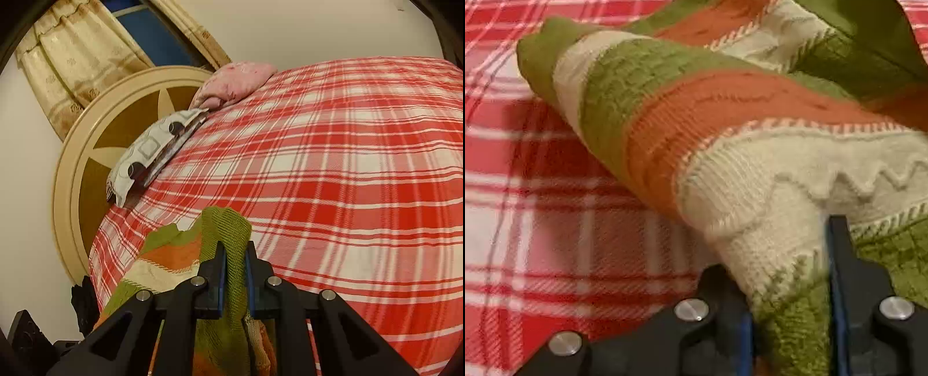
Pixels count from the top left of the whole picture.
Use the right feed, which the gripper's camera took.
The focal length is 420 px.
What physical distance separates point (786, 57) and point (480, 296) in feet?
0.708

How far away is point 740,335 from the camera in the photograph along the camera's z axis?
84 mm

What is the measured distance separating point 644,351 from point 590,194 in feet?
0.601

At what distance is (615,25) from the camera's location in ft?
1.231

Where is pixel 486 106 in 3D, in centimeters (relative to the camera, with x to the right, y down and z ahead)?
(-16.5, -5.4, 29.1)

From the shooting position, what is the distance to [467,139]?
27.1 centimetres

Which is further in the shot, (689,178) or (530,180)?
(530,180)

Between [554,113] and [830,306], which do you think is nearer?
[830,306]

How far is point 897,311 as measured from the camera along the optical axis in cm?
7.6

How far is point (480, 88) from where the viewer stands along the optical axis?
30.3cm

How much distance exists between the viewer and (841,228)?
0.345ft

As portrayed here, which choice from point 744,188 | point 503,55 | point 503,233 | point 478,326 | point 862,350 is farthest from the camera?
point 503,55

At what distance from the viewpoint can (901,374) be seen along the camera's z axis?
0.219 ft

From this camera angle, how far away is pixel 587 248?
0.742 ft

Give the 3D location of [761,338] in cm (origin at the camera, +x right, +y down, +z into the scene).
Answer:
(1.3, 3.5, 9.2)

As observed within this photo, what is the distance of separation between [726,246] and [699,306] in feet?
0.055

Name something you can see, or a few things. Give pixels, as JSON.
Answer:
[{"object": "striped sweater", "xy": [808, 128]}]

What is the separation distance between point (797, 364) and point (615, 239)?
0.160m
